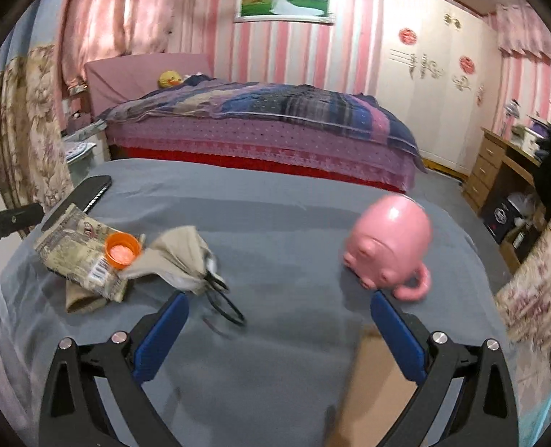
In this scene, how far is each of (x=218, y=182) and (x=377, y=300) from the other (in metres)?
0.271

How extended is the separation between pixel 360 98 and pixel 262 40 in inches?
63.01

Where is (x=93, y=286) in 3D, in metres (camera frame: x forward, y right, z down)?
(0.141, -0.161, 0.055)

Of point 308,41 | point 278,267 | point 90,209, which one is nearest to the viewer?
point 278,267

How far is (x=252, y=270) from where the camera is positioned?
0.205m

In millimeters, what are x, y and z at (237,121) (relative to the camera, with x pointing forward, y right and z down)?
(1029, -193, -515)

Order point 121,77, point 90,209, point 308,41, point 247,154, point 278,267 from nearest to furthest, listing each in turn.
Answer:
point 278,267, point 90,209, point 247,154, point 121,77, point 308,41

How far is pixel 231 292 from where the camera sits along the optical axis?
184 mm

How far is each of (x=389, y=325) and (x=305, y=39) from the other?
10.302 ft

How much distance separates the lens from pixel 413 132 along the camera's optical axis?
1.924 metres

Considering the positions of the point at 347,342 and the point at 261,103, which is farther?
the point at 261,103

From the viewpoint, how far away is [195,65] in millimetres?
2239

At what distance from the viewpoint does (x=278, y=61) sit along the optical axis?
2.360 m

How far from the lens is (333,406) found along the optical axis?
0.360 ft

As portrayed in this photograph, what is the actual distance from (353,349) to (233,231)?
0.169 meters

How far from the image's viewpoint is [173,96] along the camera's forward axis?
1.322 meters

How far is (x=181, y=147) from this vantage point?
3.875ft

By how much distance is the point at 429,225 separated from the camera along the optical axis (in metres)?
0.175

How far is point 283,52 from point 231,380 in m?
3.175

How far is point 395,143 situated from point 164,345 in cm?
108.0

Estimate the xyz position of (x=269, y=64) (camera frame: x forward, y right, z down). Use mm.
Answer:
(2406, -81, -2122)

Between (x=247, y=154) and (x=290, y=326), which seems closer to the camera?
(x=290, y=326)

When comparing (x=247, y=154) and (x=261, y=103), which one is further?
(x=247, y=154)
